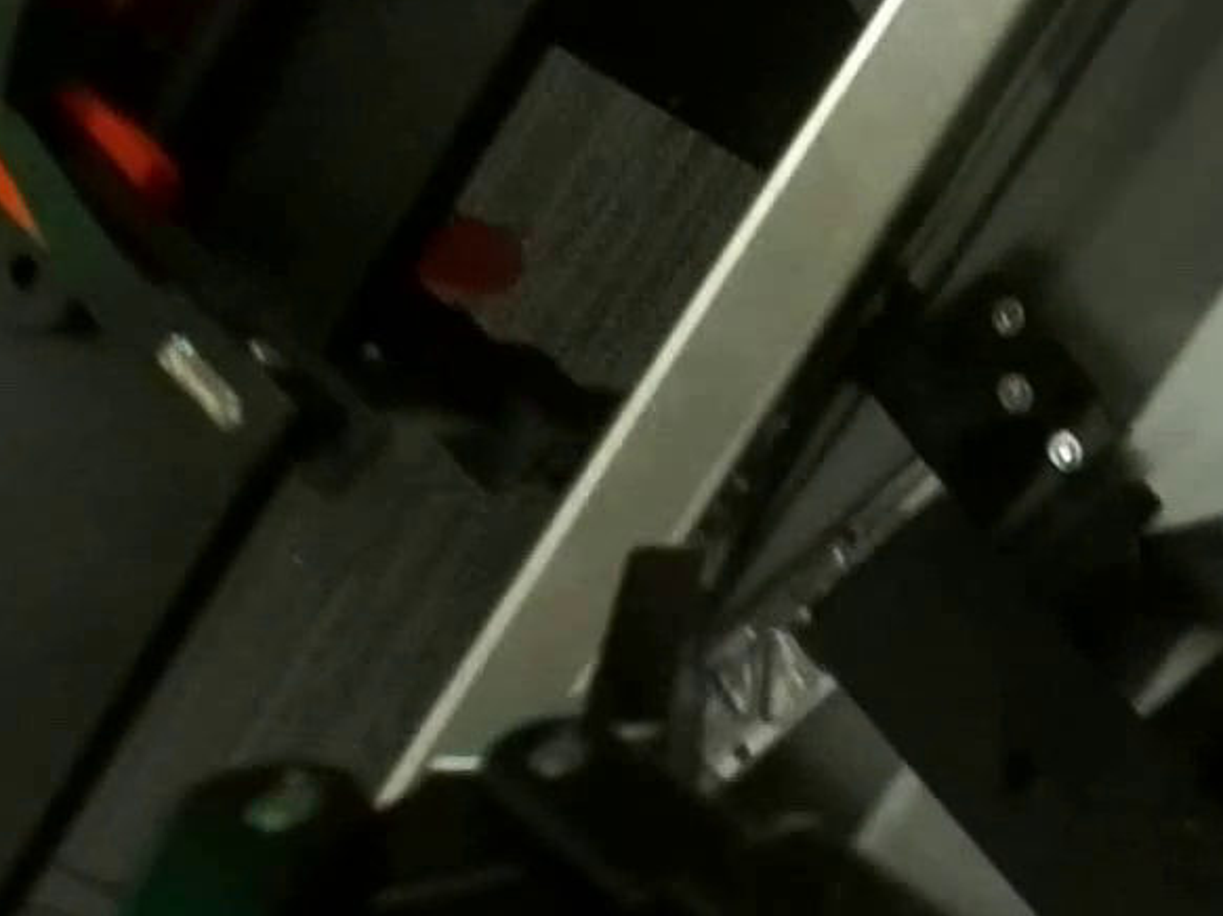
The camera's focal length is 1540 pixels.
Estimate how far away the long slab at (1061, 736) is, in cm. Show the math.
Physical span ≈ 3.1 cm
Opposite edges: (960, 824), (1119, 687)
Span in the image = sqrt((1119 - 960)^2 + (824 - 687)^2) = 210 px
Distance = focal length * physical span / span in the image = 1540 * 3.1 / 210 = 22.7 cm
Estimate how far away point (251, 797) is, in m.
0.104
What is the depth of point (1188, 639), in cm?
25.9
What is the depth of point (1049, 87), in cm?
25.0
